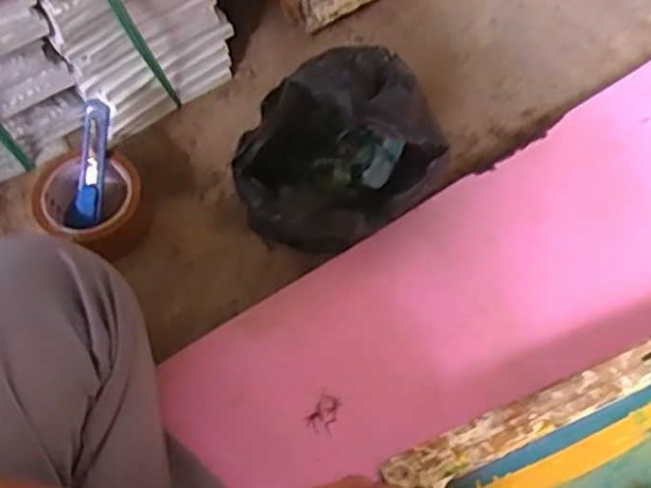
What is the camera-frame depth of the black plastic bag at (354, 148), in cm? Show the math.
Opposite edges: (241, 200), (427, 100)
Physical size across the line of sight ≈ 19.4 cm
Apparent size = √((427 - 241)² + (200 - 100)²) = 211 px
Focal length ≈ 690 px
Depth = focal length × physical size / apparent size = 690 × 19.4 / 211 = 63.4 cm
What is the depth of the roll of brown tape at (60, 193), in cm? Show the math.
Opposite edges: (30, 205), (151, 205)
Physical size across the line of sight ≈ 11.6 cm
Apparent size = 151 - 30 = 121 px
Depth = focal length × physical size / apparent size = 690 × 11.6 / 121 = 66.1 cm
